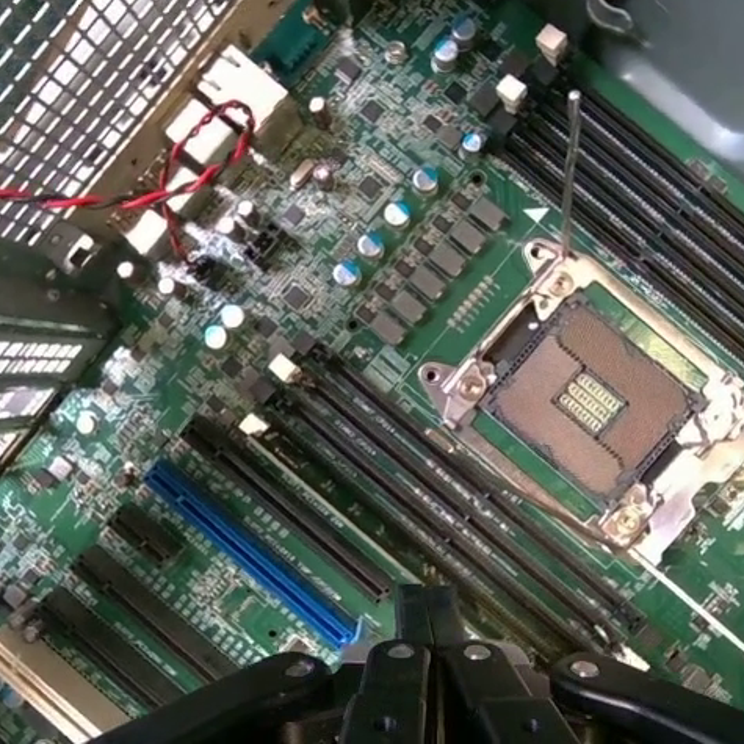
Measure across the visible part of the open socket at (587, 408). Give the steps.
Physical size ≈ 7.6 cm
Endpoints: (523, 486), (665, 317)
Size in pixels = sqrt((665 - 523)^2 + (486 - 317)^2) = 221 px
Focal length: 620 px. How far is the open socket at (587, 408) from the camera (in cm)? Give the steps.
Distance = focal length * physical size / size in pixels = 620 * 7.6 / 221 = 21.3 cm
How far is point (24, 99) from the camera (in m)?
0.141
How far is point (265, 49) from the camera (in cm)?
20.4
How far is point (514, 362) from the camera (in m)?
0.211
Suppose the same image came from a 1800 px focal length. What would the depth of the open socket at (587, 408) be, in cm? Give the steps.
Distance = focal length * physical size / size in pixels = 1800 * 7.6 / 221 = 61.9 cm
